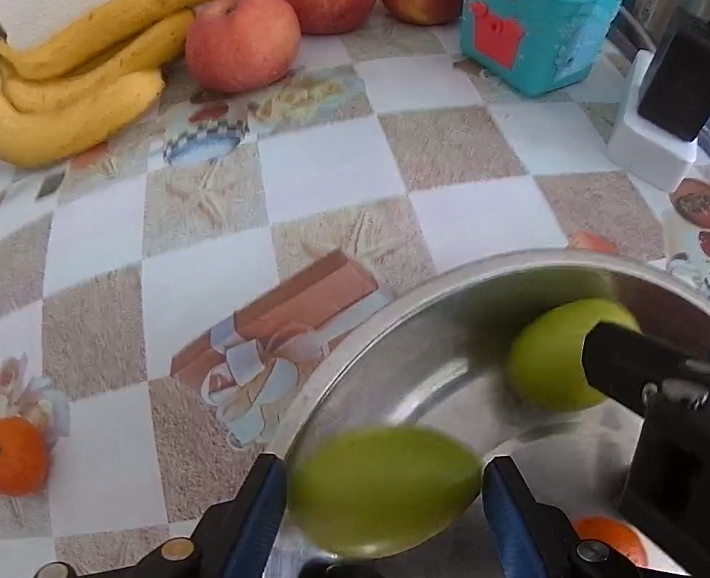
> depth of the small orange at (x=13, y=455)
Answer in cm.
About 13.9 centimeters
> depth of the blurred green fruit at (x=384, y=492)
Answer in cm.
About 9.2 centimeters
> depth of the bananas at (x=77, y=83)
Answer in cm.
About 25.2 centimeters
> depth of the tabletop at (x=445, y=141)
Answer in cm.
About 22.8 centimeters
> depth of the point at (x=351, y=529)
Answer in cm.
About 9.2 centimeters
